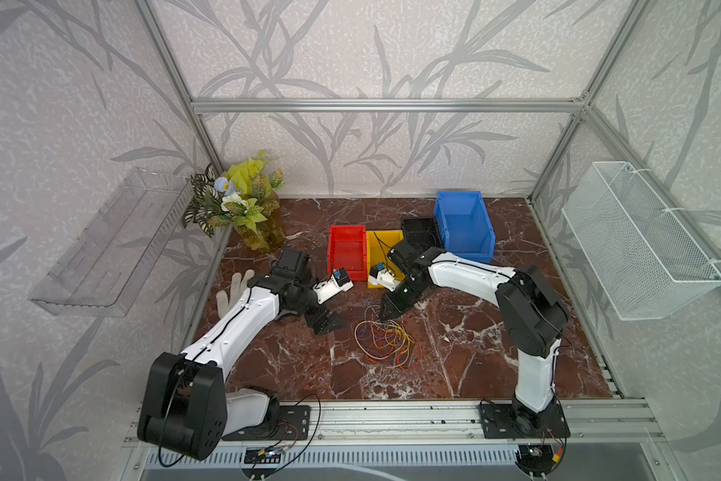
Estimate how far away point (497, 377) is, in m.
0.819
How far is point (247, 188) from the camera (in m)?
0.945
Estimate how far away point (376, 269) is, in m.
0.862
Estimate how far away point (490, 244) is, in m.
0.982
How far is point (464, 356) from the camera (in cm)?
85.6
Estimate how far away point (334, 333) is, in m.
0.895
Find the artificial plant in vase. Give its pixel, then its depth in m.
(242, 197), 0.915 m
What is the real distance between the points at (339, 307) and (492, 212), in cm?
67.5
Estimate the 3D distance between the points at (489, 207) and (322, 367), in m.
0.816
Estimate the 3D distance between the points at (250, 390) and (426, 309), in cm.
51.3
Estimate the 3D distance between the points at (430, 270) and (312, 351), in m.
0.425
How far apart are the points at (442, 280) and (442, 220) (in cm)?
38.6
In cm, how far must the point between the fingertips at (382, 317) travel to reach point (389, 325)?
3.0
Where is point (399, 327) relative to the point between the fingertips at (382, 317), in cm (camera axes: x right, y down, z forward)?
4.6, 2.2, -1.2
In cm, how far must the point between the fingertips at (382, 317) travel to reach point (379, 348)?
8.1
